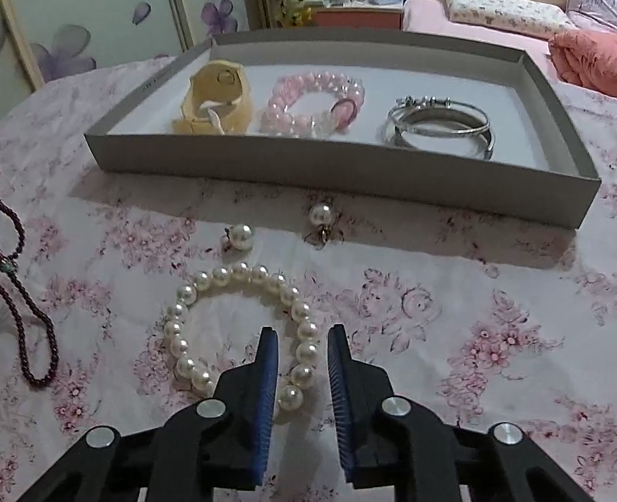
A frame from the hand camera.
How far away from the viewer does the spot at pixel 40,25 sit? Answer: roughly 687 mm
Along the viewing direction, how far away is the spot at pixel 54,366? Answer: roughly 140 mm
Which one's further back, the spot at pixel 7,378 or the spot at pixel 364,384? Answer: the spot at pixel 7,378
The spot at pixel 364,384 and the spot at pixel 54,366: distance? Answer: roughly 147 mm
